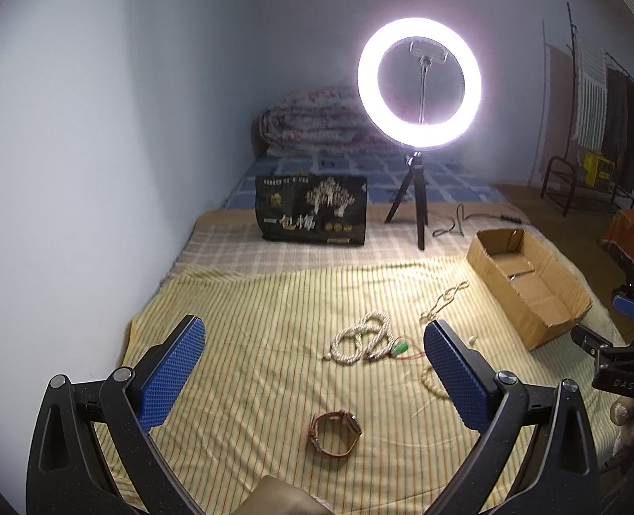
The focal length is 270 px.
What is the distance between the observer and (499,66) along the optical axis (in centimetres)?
119.9

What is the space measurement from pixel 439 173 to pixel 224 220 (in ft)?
2.831

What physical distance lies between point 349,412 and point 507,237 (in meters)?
0.492

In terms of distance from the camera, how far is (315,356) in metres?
0.351

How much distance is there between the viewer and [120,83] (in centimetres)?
28.8

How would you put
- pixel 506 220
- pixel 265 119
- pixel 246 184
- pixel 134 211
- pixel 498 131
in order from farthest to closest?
pixel 498 131 → pixel 265 119 → pixel 246 184 → pixel 506 220 → pixel 134 211

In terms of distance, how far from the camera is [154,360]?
7.3cm

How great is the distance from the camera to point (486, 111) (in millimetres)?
1442

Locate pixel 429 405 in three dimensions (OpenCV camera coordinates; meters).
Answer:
(0.141, 0.188, 0.275)

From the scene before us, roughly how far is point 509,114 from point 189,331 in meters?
2.327

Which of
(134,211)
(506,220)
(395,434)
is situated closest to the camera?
(395,434)

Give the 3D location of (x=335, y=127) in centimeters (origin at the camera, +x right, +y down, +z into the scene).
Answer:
(8.8, -61.3, 114.6)

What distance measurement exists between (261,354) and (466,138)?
199.1 cm

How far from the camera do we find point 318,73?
4.316 ft

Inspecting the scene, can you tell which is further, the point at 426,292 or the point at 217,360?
the point at 426,292

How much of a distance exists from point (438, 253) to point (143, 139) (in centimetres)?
64.7

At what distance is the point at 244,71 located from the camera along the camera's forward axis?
3.057 feet

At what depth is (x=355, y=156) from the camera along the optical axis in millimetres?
1163

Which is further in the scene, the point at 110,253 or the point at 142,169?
the point at 142,169

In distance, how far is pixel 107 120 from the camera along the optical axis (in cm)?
28.2

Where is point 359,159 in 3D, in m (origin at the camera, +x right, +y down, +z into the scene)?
(0.197, -0.442, 1.136)

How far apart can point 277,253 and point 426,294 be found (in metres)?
0.307

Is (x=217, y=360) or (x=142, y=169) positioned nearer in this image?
(x=217, y=360)
